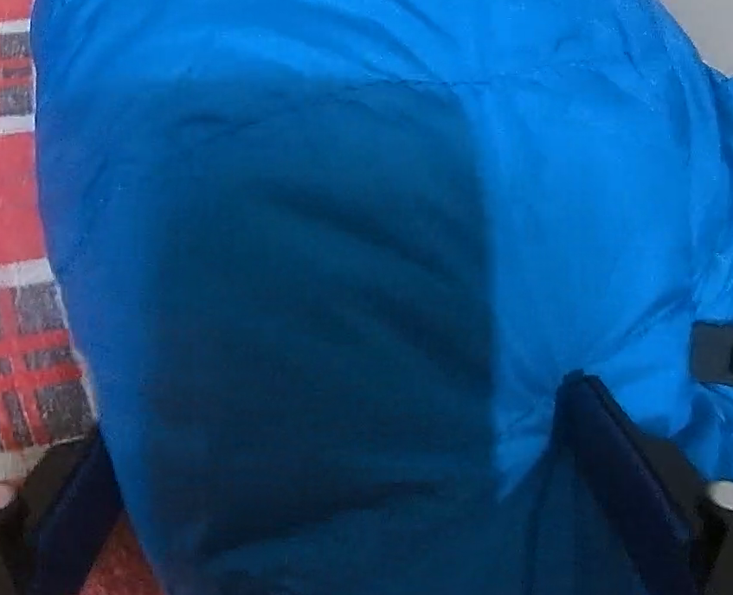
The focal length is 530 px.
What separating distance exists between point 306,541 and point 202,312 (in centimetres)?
4.3

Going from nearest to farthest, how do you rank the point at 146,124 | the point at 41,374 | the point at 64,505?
the point at 64,505
the point at 146,124
the point at 41,374

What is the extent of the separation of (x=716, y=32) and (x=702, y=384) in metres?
1.24

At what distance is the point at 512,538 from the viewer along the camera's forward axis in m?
0.10

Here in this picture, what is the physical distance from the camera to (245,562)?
0.263 feet

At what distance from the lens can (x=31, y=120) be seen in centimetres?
13.7

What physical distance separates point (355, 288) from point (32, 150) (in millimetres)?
115

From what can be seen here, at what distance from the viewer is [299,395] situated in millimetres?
88

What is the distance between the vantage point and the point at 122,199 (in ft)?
0.30

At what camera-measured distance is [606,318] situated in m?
0.12

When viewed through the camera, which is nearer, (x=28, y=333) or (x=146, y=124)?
(x=146, y=124)

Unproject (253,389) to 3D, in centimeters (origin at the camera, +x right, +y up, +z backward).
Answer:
(-1.9, -1.5, -8.6)

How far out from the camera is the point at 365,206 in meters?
0.10

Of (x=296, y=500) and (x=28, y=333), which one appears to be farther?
(x=28, y=333)

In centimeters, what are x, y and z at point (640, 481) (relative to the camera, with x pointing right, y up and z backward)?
(4.7, -3.3, -7.9)

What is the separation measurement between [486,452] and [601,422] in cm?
2.4

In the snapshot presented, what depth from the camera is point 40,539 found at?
6.3cm

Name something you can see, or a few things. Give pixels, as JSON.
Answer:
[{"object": "blue padded jacket", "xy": [360, 163]}]
